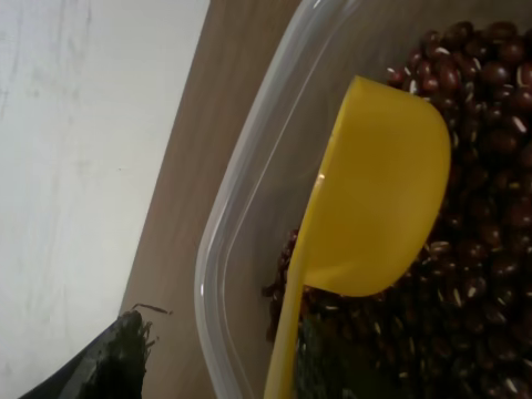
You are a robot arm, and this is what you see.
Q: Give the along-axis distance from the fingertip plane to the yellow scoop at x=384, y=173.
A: 1.5 cm
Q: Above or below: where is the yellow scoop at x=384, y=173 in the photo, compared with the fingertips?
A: Above
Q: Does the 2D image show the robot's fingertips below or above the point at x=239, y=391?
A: Above
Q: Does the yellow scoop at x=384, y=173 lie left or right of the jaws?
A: Right
